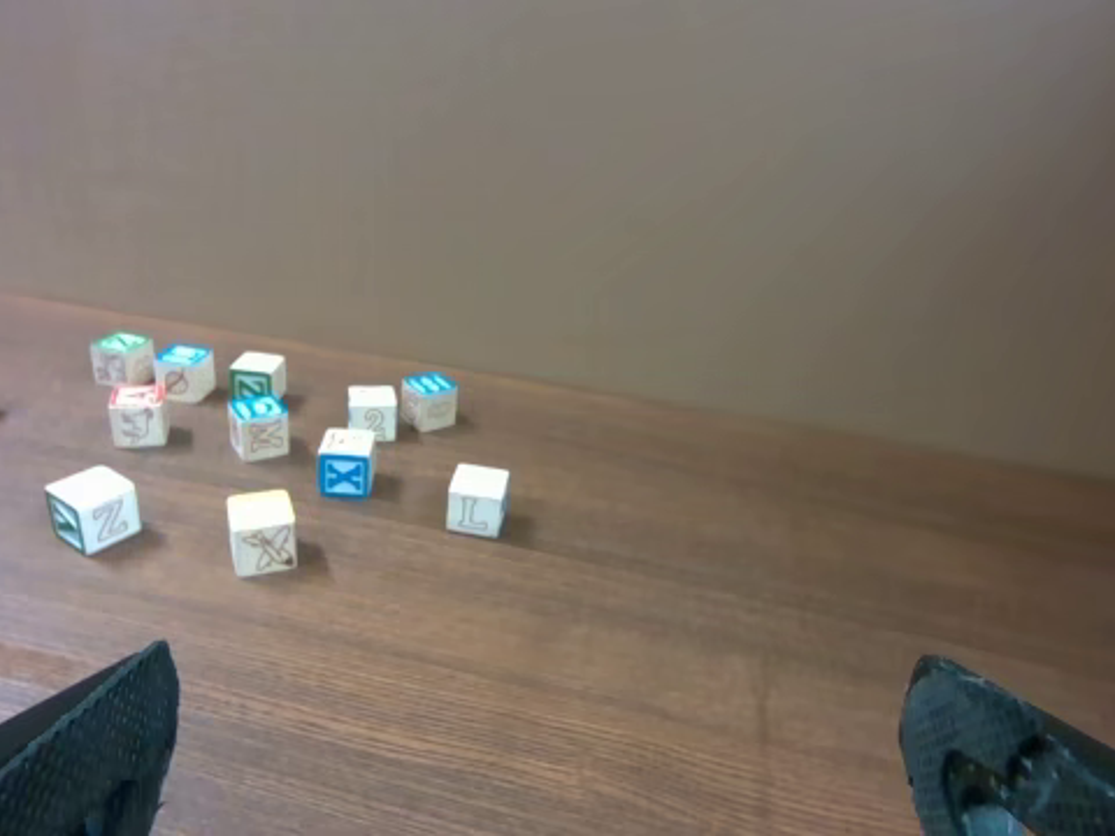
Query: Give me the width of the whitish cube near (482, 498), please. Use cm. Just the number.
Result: 3.3
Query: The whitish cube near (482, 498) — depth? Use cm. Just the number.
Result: 41.9
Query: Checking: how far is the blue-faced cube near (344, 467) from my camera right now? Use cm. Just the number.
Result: 44.4
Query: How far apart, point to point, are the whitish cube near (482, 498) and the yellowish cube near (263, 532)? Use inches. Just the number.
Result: 4.5
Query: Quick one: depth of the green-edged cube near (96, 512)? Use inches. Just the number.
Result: 14.6
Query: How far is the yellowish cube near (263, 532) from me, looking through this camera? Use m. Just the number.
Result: 0.370
